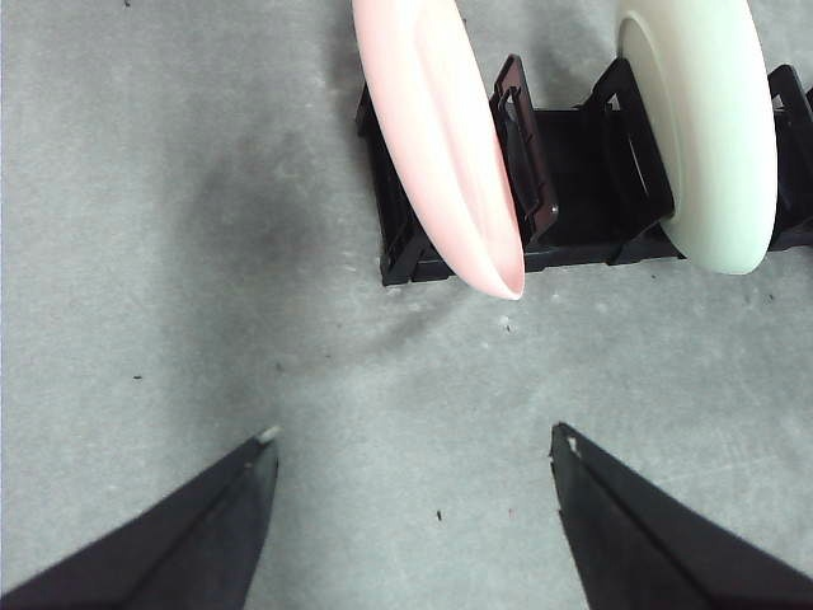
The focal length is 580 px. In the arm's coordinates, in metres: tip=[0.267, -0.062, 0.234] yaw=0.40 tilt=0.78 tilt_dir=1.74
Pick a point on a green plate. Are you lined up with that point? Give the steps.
Green plate: pixel (712, 127)
Going straight down, the gripper lands at: (333, 509)
Error right in the image ≈ 0.151 m
Error up in the image ≈ 0.155 m
Image right, in the arm's axes = (cos(yaw), sin(yaw)) = (cos(0.40), sin(0.40)) = (0.921, 0.389)
Image up, in the arm's axes = (-sin(yaw), cos(yaw)) = (-0.389, 0.921)
Move = error right × image right + error up × image up = 0.151 × (0.921, 0.389) + 0.155 × (-0.389, 0.921) = (0.079, 0.201) m
Goal = tip + move = (0.267, -0.062) + (0.079, 0.201) = (0.346, 0.139) m
Distance to move = √(0.079² + 0.201²) = 0.216 m
Lined up (within 0.02 m)? 0.216 ≥ 0.02, so no
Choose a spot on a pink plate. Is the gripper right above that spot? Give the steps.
Pink plate: pixel (438, 141)
Going straight down, the gripper lands at: (333, 509)
Error right in the image ≈ 0.020 m
Error up in the image ≈ 0.122 m
Image right, in the arm's axes = (cos(yaw), sin(yaw)) = (cos(0.40), sin(0.40)) = (0.921, 0.389)
Image up, in the arm's axes = (-sin(yaw), cos(yaw)) = (-0.389, 0.921)
Move = error right × image right + error up × image up = 0.020 × (0.921, 0.389) + 0.122 × (-0.389, 0.921) = (-0.029, 0.120) m
Goal = tip + move = (0.267, -0.062) + (-0.029, 0.120) = (0.238, 0.058) m
Distance to move = √((-0.029)² + 0.120²) = 0.123 m
Lined up (within 0.02 m)? 0.123 ≥ 0.02, so no
